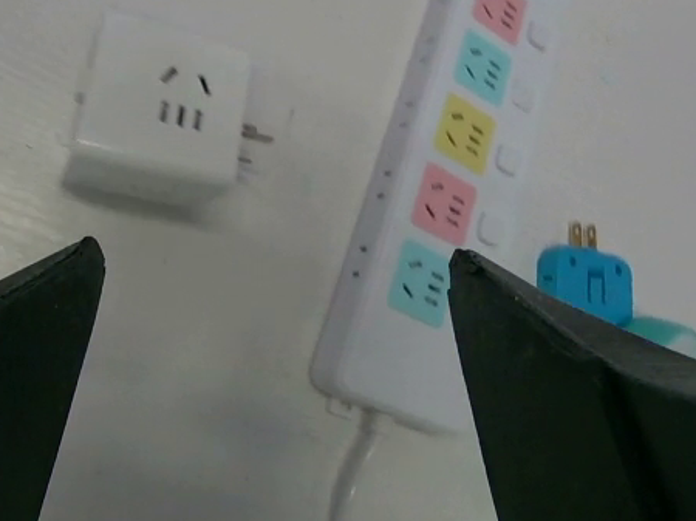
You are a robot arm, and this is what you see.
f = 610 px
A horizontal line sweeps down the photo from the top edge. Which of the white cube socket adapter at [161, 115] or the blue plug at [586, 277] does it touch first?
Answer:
The white cube socket adapter.
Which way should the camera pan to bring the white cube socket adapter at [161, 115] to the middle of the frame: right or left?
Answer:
Left.
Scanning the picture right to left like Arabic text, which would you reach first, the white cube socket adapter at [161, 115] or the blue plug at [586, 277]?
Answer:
The blue plug.
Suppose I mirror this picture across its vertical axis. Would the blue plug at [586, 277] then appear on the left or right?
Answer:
Left.
